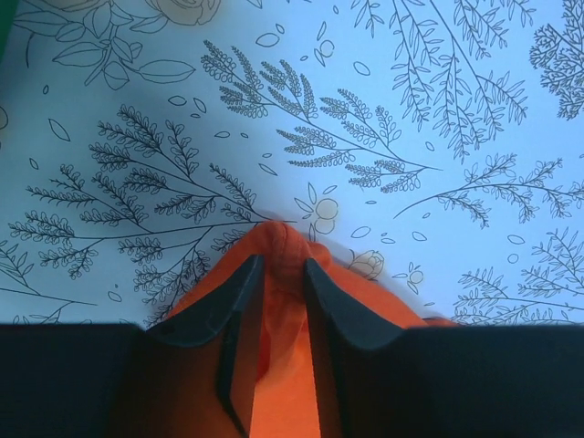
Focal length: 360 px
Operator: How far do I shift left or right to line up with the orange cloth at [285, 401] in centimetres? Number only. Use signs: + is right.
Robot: 0.2
